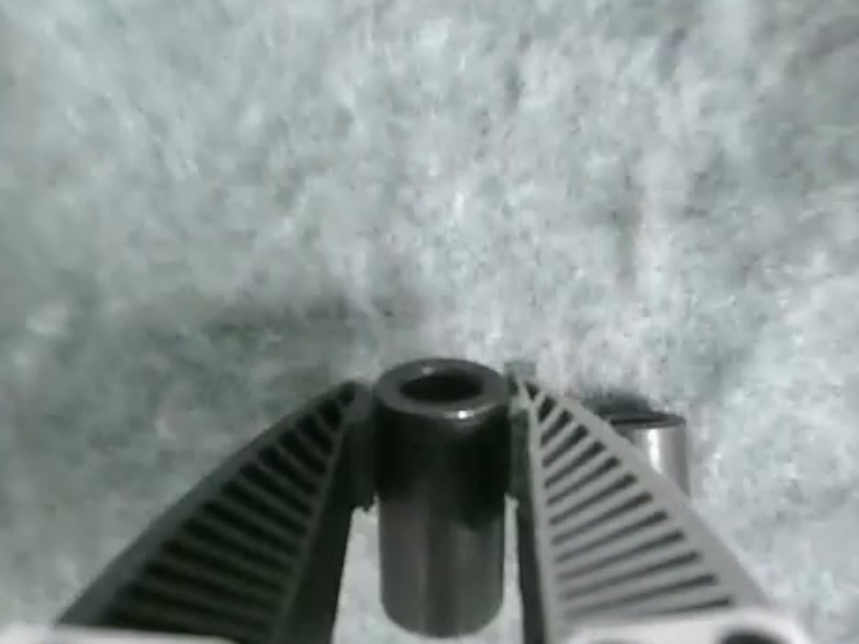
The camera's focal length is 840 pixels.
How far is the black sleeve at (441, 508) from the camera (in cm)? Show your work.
Physical span ≈ 4.0 cm
Opposite edges: (441, 359), (441, 637)
Span in the image = 637 − 359 = 278 px
Distance from the camera = focal length × physical span ÷ span in the image = 840 × 4.0 ÷ 278 = 12.1 cm
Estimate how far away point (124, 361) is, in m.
0.156
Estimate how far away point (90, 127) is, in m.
0.155
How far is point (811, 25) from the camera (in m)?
0.143
